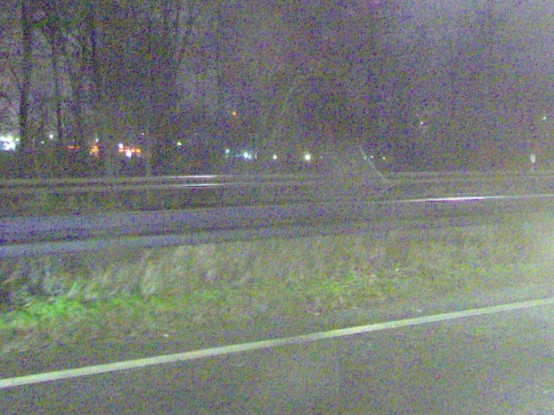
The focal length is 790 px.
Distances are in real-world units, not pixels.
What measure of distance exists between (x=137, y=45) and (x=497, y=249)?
17.1 meters

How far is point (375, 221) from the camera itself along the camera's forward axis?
27.3 ft

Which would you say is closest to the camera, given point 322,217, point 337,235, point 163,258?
point 163,258

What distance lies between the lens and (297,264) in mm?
7648

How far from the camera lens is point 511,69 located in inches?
2548

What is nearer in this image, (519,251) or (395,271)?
(395,271)

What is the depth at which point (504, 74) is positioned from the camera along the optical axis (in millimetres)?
64568

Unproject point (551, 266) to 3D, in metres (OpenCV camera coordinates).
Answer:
(2.82, 0.56, 8.78)

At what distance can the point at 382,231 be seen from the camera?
9097 millimetres

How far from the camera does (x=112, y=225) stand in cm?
656

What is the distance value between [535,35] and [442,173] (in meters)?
37.5

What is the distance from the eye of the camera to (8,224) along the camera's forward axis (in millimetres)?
5952

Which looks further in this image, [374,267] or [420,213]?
[420,213]

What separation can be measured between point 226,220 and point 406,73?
6176 centimetres

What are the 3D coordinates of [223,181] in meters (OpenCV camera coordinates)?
(-1.34, -0.61, 19.32)

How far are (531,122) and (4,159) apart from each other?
2025 centimetres

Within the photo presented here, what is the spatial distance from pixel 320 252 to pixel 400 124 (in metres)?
48.0

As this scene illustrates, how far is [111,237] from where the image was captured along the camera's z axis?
6.50 metres

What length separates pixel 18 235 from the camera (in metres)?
6.00

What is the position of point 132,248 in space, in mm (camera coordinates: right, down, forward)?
(-1354, 372, 7323)

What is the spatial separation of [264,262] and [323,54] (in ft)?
62.8

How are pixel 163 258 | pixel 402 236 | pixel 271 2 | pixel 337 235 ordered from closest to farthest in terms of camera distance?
pixel 163 258 < pixel 337 235 < pixel 402 236 < pixel 271 2

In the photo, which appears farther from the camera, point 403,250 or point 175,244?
point 403,250
